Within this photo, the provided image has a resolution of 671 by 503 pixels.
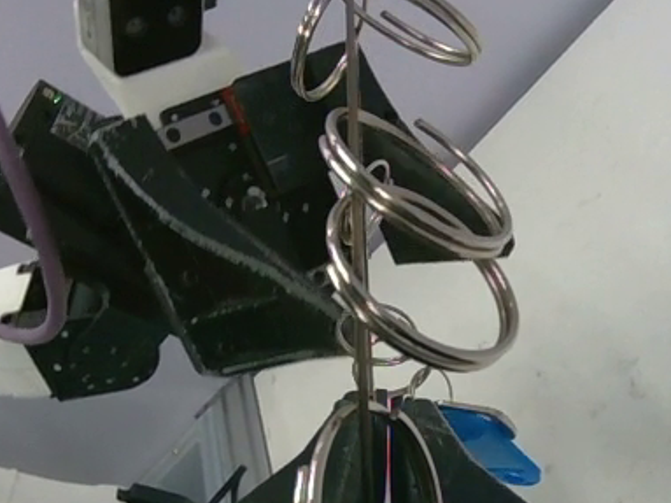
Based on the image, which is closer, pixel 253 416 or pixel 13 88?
pixel 13 88

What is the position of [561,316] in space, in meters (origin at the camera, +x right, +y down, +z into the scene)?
(0.170, 0.049, 0.557)

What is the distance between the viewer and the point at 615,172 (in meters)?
0.598

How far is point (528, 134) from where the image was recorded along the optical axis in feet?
2.349

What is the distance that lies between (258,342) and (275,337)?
0.037 ft

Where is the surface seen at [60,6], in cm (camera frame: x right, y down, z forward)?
(-22.3, -20.0, 66.2)

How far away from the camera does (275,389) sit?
81.0cm

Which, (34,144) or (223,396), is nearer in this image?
(34,144)

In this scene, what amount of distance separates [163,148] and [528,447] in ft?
1.131

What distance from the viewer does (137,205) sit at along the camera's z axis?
28.1 cm

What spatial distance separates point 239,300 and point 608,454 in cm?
29.7

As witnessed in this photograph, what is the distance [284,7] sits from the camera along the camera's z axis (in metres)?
0.700

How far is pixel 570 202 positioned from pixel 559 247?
4.5cm

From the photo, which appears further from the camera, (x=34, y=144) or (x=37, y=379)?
(x=37, y=379)

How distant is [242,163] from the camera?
0.334 meters

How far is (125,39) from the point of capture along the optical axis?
30.1 centimetres

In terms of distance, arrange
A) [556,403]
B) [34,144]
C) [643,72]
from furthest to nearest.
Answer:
[643,72] → [556,403] → [34,144]

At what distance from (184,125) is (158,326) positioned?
0.404 ft

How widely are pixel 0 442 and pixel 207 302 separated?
2.261ft

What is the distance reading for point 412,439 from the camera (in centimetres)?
11.0

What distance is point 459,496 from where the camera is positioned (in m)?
0.086

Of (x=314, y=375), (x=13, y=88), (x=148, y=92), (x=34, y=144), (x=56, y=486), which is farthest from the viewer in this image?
(x=314, y=375)

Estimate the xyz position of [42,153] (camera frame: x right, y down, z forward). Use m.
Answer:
(-0.127, -0.042, 0.351)
